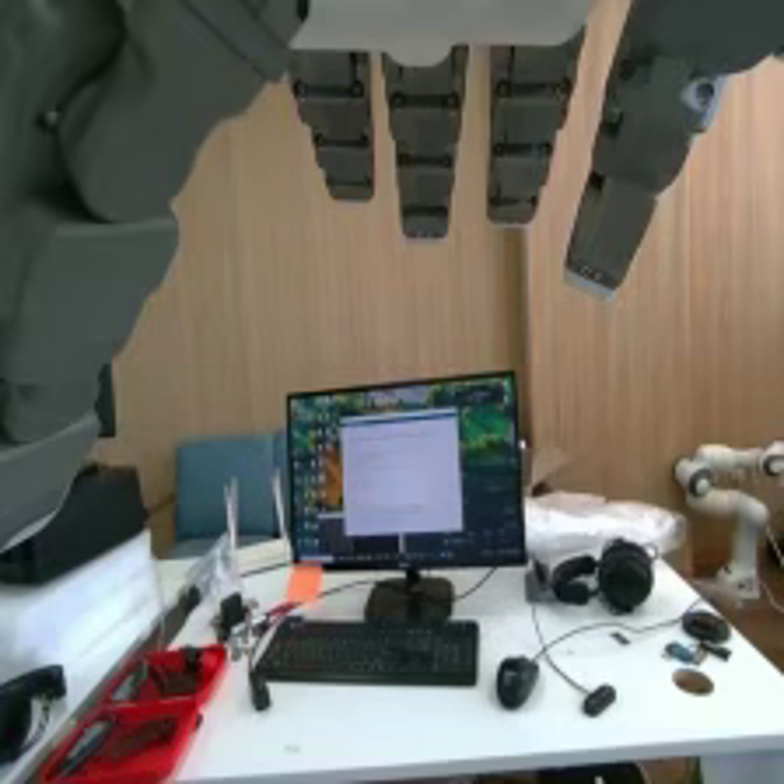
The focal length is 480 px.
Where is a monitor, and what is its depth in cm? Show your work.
Location: (411, 477)
Edges: (293, 503), (520, 491)
Apparent size = sqrt((520 - 293)**2 + (503 - 491)**2) = 227 px
True size ~ 52.8 cm
Depth = focal length * true size / apparent size = 480 * 52.8 / 227 = 111.6 cm
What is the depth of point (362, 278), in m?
2.786
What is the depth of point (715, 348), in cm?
258.0
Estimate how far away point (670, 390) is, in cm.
256.0
